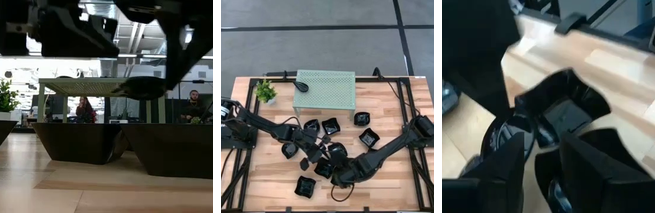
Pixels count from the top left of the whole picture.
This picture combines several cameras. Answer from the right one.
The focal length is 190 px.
To be in line with the lobed plate at x=562, y=109, the fingertips should slide 0.04 meters to the right.
